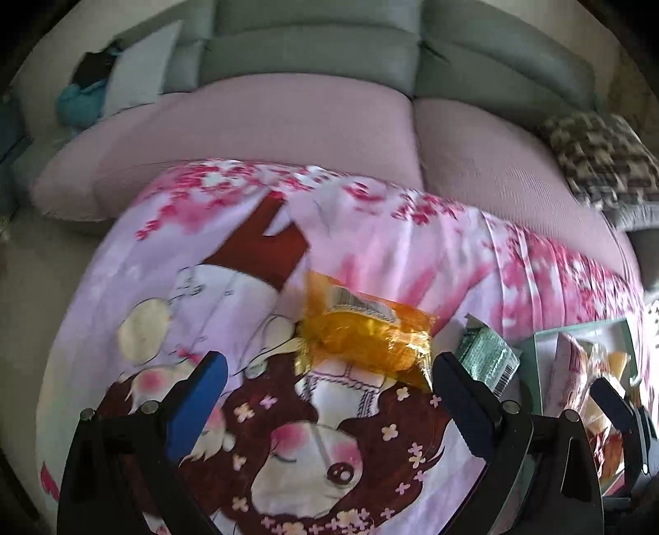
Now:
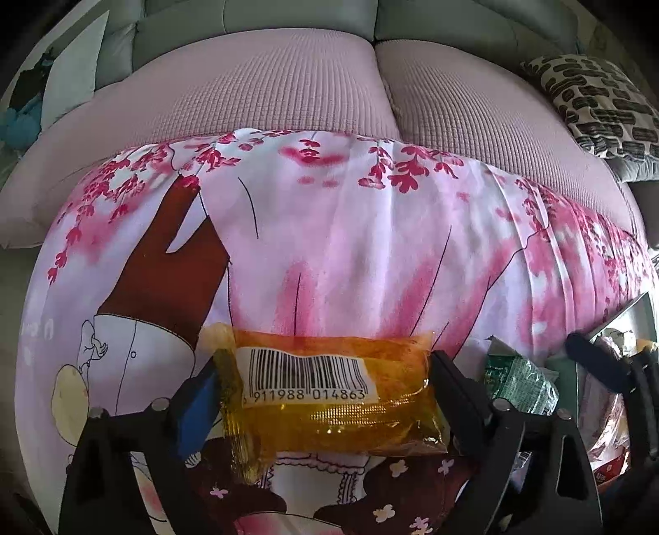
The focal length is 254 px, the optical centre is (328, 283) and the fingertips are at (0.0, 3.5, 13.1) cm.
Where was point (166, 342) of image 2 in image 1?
[257, 287]
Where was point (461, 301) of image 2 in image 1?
[449, 294]
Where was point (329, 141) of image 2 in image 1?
[373, 186]
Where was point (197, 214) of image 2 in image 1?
[284, 216]
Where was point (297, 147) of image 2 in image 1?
[353, 187]
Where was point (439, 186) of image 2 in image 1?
[443, 223]
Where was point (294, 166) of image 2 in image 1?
[350, 199]
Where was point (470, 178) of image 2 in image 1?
[466, 220]
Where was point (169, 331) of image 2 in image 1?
[262, 281]
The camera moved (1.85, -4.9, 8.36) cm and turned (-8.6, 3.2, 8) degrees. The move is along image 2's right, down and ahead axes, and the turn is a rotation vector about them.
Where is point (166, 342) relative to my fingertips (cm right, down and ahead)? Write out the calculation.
Same point in image 1: (257, 287)
Lens distortion: too large to triangulate
Estimated depth ≈ 11.4 cm
Right of the camera ≈ -8.8 cm
Down from the camera ≈ 3.2 cm
Offset = (right, down, depth) - fingertips = (-8.8, 3.2, 11.4) - (0.0, 3.5, 13.1) = (-8.8, -0.3, -1.7) cm
Would closing now pinch that exact spot? no
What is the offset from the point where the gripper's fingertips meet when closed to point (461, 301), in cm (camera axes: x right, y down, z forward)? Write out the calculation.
Same point in image 1: (449, 294)
Lens distortion: large, but it has little effect on this depth
Without the rotation = (449, 294) rotated by (8.6, -3.2, -8) degrees = (431, 240)
Disparity in y = 240 - 301 = -61 px
Pixels from centre = 240 - 283 = -43 px
Depth = (focal length × move down - pixels from centre × move ahead) / disparity = (254 × (-4.9) - (-43) × 8.36) / (-61) = (-1244.6 - (-359.48)) / (-61) = -885.12 / (-61) = 14.5 cm
Right of the camera ≈ 8.5 cm
Down from the camera ≈ 1.2 cm
Offset = (right, down, depth) - fingertips = (8.5, 1.2, 14.5) - (0.0, 3.5, 13.1) = (8.5, -2.3, 1.4) cm
Would closing now pinch that exact spot? no
